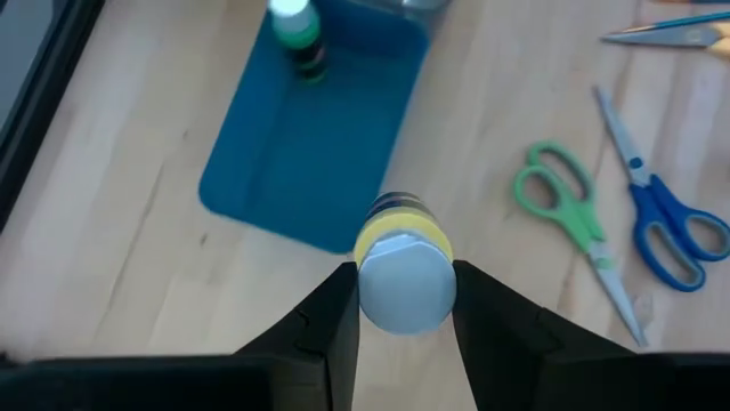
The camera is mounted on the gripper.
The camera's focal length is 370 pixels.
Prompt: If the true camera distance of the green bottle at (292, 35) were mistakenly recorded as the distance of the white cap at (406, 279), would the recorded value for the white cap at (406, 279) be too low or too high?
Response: Too high.

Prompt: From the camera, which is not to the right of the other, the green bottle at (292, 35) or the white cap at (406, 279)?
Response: The green bottle.

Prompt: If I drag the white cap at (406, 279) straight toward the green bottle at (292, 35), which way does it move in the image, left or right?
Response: Left.

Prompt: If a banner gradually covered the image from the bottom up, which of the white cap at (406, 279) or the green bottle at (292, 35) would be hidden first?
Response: The white cap.

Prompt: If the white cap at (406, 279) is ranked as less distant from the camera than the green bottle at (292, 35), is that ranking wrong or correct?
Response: Correct.

